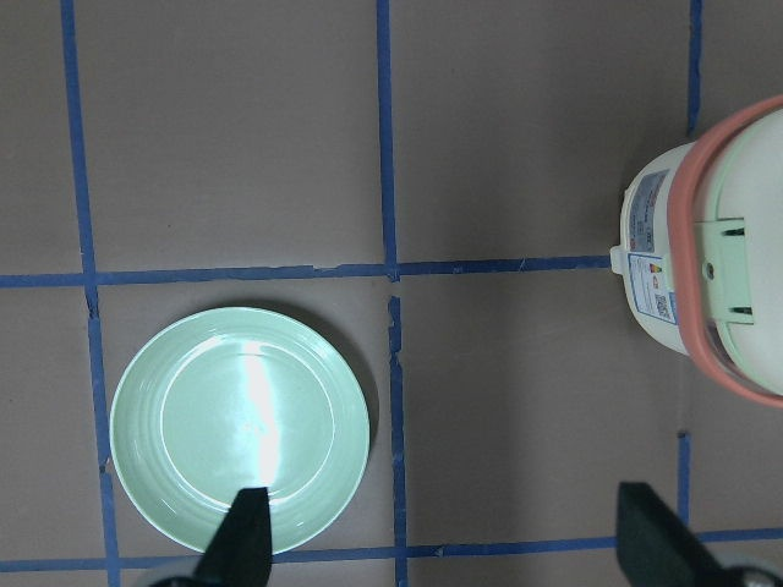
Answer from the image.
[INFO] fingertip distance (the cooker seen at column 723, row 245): 238 millimeters.
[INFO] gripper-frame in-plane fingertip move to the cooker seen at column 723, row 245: Right: 167 millimeters and up: 69 millimeters.
